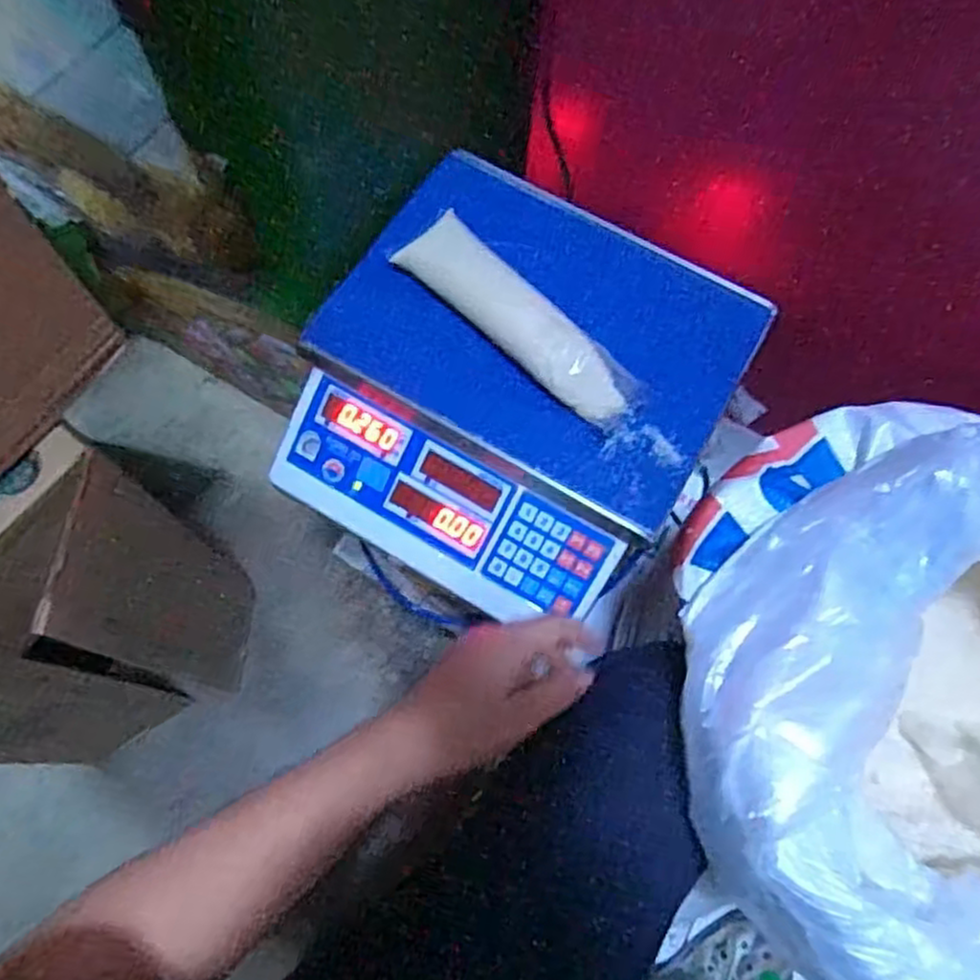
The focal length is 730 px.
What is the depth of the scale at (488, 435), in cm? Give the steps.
Endpoints: (594, 214), (405, 567)
Actual span ≈ 31.2 cm
Apparent span = √((594 - 405)² + (567 - 214)²) = 400 px
Distance from the camera = focal length × actual span / apparent span = 730 × 31.2 / 400 = 56.9 cm
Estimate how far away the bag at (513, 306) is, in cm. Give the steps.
Endpoints: (419, 235), (621, 421)
Actual span ≈ 20.7 cm
Apparent span = √((621 - 419)² + (421 - 235)²) = 275 px
Distance from the camera = focal length × actual span / apparent span = 730 × 20.7 / 275 = 54.9 cm
